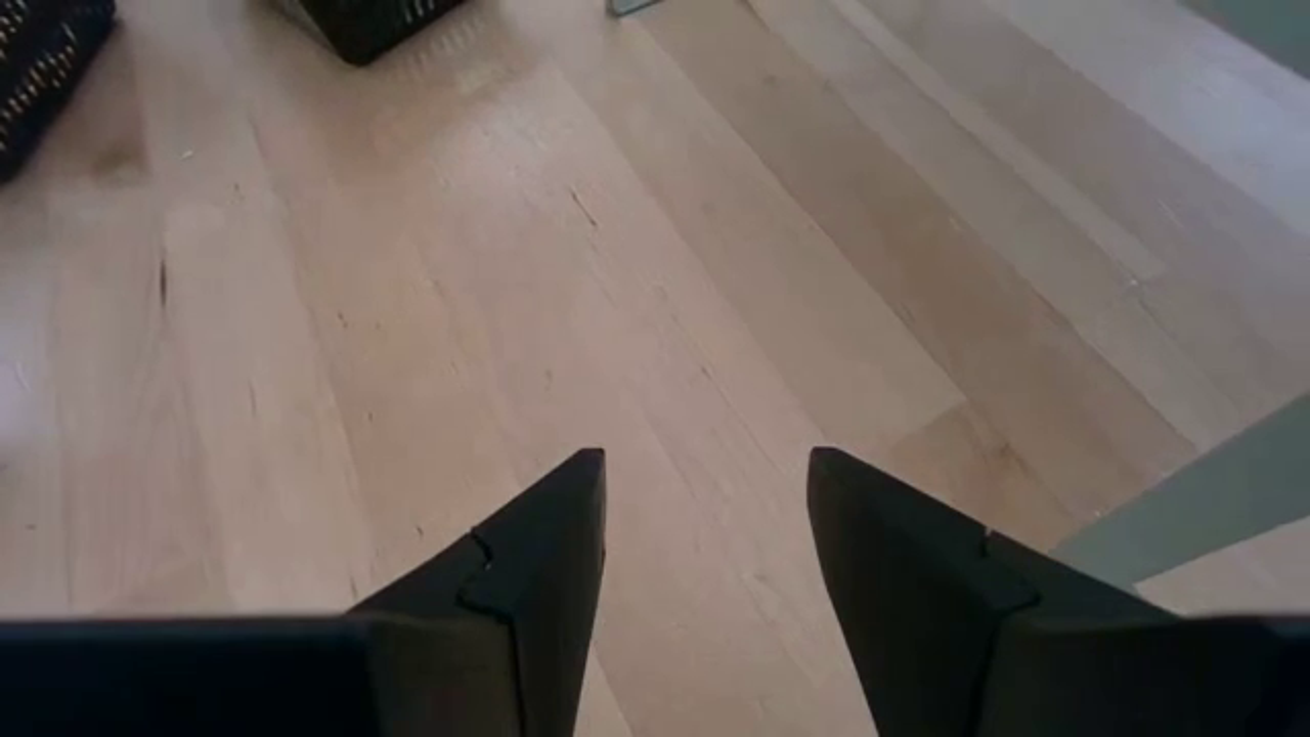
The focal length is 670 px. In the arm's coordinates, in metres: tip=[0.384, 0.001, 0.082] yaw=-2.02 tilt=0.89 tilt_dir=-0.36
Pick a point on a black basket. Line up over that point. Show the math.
Black basket: pixel (37, 74)
Where the gripper would land: (727, 596)
Offset right in the image ≈ -0.311 m
Offset up in the image ≈ 0.238 m
Image right, in the arm's axes = (cos(yaw), sin(yaw)) = (cos(-2.02), sin(-2.02)) = (-0.434, -0.901)
Image up, in the arm's axes = (-sin(yaw), cos(yaw)) = (0.901, -0.434)
Move = offset right × image right + offset up × image up = -0.311 × (-0.434, -0.901) + 0.238 × (0.901, -0.434) = (0.349, 0.177) m
Target = tip + move = (0.384, 0.001) + (0.349, 0.177) = (0.733, 0.178) m
Length of the move = √(0.349² + 0.177²) = 0.391 m
Lined up before moving (within 0.02 m)? 0.391 ≥ 0.02, so no
